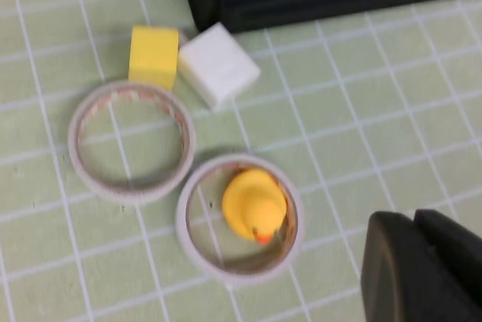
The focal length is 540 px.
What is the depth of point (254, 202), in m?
0.382
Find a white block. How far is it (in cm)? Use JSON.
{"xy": [219, 65], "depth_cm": 41.9}
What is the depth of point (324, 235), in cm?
41.6
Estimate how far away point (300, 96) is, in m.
0.455
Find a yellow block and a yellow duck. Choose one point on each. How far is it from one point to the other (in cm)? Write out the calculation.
Yellow block: at (154, 55), depth ~ 40.8 cm
Yellow duck: at (255, 205), depth ~ 37.9 cm
Gap across the image ~ 13.1 cm
Depth gap = 40.8 - 37.9 = 2.9 cm
Distance = sqrt(gap across the image**2 + depth gap**2) = sqrt(13.1**2 + 2.9**2) = 13.4 cm
